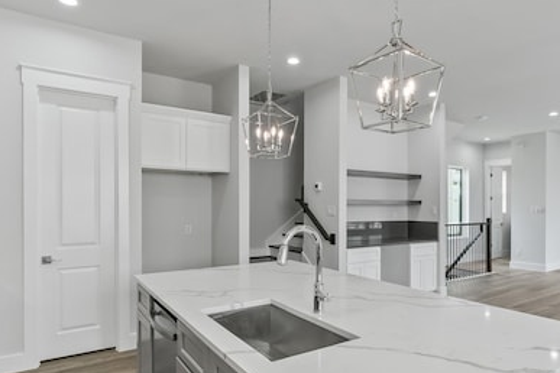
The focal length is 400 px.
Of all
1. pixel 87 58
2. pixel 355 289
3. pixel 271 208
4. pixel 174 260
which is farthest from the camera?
pixel 271 208

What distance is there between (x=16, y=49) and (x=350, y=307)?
3467mm

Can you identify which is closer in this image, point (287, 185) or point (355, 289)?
point (355, 289)

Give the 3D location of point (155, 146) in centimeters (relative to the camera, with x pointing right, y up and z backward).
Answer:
(-127, 40, -433)

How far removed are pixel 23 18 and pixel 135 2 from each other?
1.02 meters

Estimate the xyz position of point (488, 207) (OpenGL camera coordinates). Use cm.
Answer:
(523, -53, -942)

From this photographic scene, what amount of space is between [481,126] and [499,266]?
3.21 metres

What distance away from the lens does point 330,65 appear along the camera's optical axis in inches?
182

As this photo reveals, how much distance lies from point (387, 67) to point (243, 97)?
1720 millimetres

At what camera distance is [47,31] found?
12.1ft

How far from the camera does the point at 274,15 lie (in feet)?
11.4

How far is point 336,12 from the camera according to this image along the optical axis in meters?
3.36

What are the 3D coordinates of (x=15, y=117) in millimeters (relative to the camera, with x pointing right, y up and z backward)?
(-2145, 546, -3528)

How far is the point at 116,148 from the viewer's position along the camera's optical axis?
3904 millimetres

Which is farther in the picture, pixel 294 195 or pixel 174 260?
pixel 294 195

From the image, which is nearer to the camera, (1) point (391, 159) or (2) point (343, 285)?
(2) point (343, 285)

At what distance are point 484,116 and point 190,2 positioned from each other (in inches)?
215

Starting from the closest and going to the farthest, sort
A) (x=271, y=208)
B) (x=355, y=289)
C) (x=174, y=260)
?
1. (x=355, y=289)
2. (x=174, y=260)
3. (x=271, y=208)

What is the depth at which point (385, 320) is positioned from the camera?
64.6 inches

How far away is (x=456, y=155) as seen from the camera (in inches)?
355

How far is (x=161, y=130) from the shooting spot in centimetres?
437

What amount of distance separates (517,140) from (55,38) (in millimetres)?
8514

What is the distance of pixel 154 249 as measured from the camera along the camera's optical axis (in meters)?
4.65
